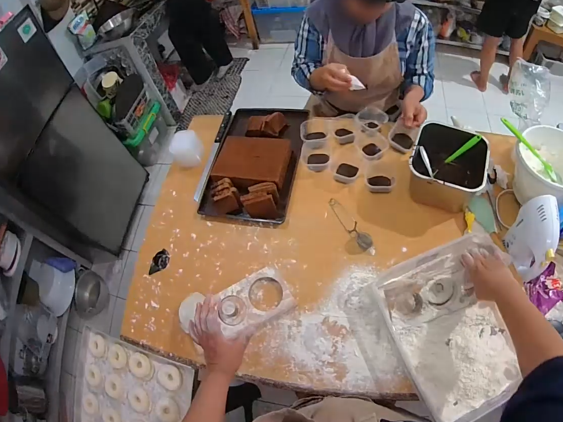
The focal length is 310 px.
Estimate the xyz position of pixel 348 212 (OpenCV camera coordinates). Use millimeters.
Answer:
(161, 4, 735)

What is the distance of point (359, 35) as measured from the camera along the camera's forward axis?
730mm

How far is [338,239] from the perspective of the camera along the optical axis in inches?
27.86

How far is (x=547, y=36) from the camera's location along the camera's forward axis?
1369 mm

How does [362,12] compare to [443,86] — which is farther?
[443,86]

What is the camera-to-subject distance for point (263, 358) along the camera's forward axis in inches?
24.64

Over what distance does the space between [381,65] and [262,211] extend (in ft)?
1.734

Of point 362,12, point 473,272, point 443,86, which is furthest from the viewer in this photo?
point 443,86

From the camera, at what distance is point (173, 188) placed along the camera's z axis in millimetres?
875

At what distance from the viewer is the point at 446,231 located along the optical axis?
0.653 metres

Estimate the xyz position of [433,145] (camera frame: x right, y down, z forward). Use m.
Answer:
(0.383, -0.169, 0.715)

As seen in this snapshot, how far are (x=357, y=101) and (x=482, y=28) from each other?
1.431 metres

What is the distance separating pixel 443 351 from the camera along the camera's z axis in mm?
527

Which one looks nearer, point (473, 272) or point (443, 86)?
point (473, 272)

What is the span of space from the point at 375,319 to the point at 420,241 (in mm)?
209

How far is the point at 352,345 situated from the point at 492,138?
2.368 feet

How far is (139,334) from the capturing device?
2.310 feet

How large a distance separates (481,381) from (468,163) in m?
0.531

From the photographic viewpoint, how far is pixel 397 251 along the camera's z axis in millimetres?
662

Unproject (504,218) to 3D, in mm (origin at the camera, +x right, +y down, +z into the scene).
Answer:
(539, 22, 620)

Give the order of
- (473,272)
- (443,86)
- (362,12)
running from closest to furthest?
(473,272), (362,12), (443,86)

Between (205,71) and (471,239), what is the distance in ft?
6.868
